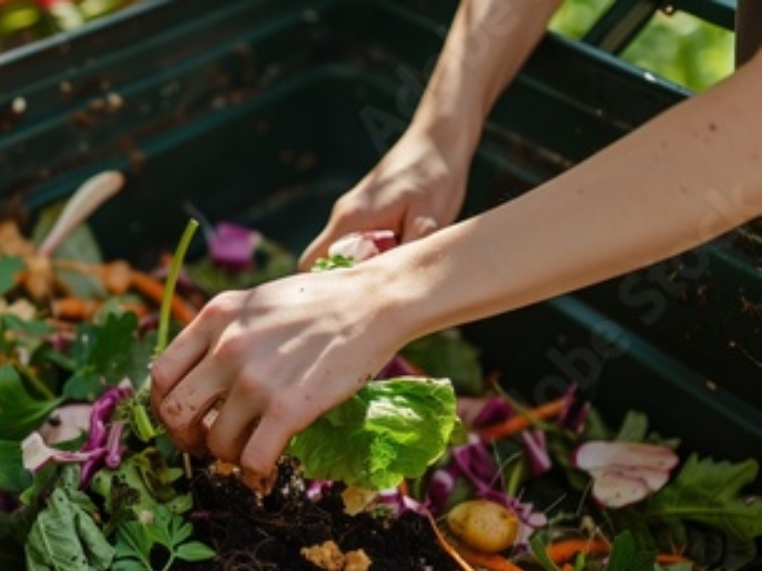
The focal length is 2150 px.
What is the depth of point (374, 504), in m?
1.176
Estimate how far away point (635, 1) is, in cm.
132.8
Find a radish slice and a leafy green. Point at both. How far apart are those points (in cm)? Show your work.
Radish slice: pixel (625, 469), depth ≈ 127.6 cm
Leafy green: pixel (379, 434), depth ≈ 109.9 cm
Difference in the image plane ≈ 16.8 cm
Depth difference = 127.6 - 109.9 = 17.7 cm
Distance = √(difference in the image plane² + depth difference²) = √(16.8² + 17.7²) = 24.4 cm
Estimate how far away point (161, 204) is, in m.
1.538
